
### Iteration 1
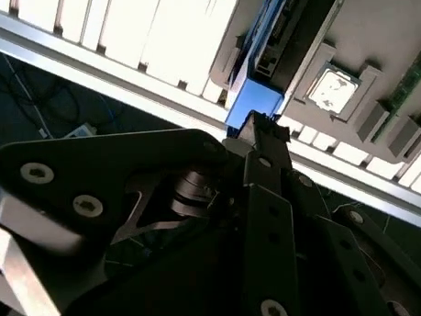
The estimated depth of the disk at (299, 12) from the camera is 16.1 centimetres.

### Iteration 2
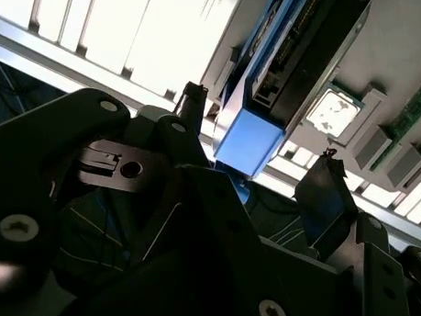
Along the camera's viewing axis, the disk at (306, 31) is 13.3 centimetres out.
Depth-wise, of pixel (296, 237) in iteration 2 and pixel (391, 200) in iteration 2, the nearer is pixel (391, 200) in iteration 2.
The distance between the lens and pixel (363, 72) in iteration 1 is 30.3 centimetres.
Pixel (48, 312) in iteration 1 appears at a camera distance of 7.3 centimetres.
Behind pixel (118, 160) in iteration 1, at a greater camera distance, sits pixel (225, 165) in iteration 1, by 2.6 centimetres.
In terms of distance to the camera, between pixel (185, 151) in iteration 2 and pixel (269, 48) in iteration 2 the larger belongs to pixel (269, 48) in iteration 2.
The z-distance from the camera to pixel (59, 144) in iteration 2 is 8.2 centimetres.
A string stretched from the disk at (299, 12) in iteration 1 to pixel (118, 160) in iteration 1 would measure 11.2 centimetres.
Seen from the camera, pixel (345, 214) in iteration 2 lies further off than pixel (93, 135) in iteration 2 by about 3.0 centimetres.
